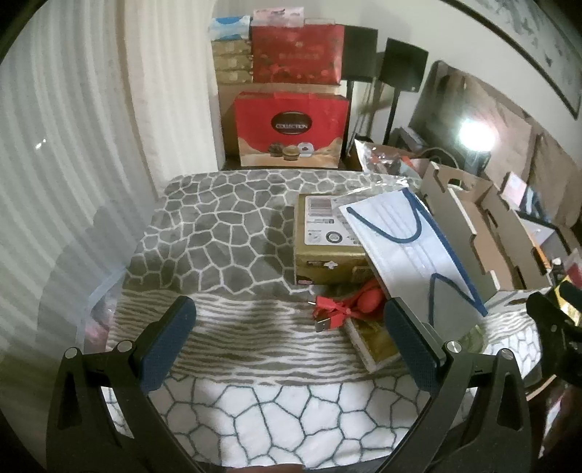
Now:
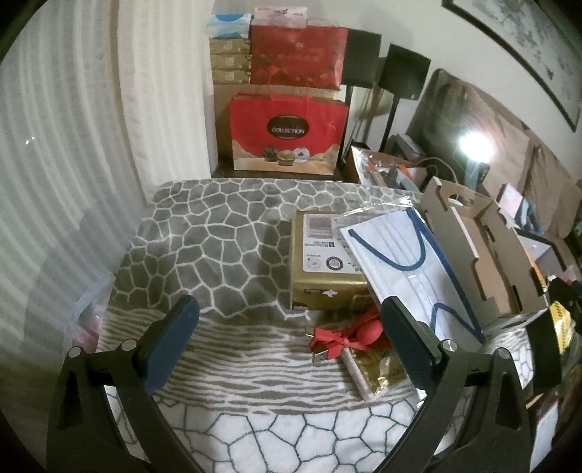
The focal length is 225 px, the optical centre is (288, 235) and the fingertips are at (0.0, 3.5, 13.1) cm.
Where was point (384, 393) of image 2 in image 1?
[387, 364]
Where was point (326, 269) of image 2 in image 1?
[326, 242]
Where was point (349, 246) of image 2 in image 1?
[347, 222]
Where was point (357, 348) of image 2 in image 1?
[358, 318]
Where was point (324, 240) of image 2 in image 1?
[324, 217]
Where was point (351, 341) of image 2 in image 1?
[353, 310]
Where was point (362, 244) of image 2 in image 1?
[360, 220]
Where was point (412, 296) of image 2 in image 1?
[409, 266]
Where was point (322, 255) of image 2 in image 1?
[322, 230]
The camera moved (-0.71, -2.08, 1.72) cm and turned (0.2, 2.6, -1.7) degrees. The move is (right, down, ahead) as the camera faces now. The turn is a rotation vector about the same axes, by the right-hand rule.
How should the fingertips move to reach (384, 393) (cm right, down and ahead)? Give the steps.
In image 1: (387, 364)
Lens distortion: too large to triangulate
Estimated depth ≈ 14.3 cm
Right of the camera ≈ 8.1 cm
Down from the camera ≈ 13.4 cm
From the fingertips = (right, down, depth) − fingertips = (8.1, 13.4, 14.3) − (0.0, 3.5, 13.1) = (8.1, 9.9, 1.2) cm
Between the fingers? no
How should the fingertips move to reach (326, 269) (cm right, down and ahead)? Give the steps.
In image 1: (326, 242)
Lens distortion: small
With the camera's turn undone = (326, 242) rotated by (-0.2, -2.6, 1.7) degrees = (315, 244)
Shift in y = 244 − 269 = -25 px
Pixels from centre = 244 − 235 = 9 px
Depth = (focal length × move down − pixels from centre × move ahead) / shift = (225 × (-2.08) − 9 × 1.72) / (-25) = (-468 − 15.48) / (-25) = -483.48 / (-25) = 19.3 cm
Right of the camera = (x − centre x) × depth / focal length = (326 − 288) × 19.3 / 225 = 3.3 cm
Down from the camera = (y − centre y) × depth / focal length = (269 − 235) × 19.3 / 225 = 2.9 cm
From the fingertips = (right, down, depth) − fingertips = (3.3, 2.9, 19.3) − (0.0, 3.5, 13.1) = (3.3, -0.6, 6.2) cm
Between the fingers? no
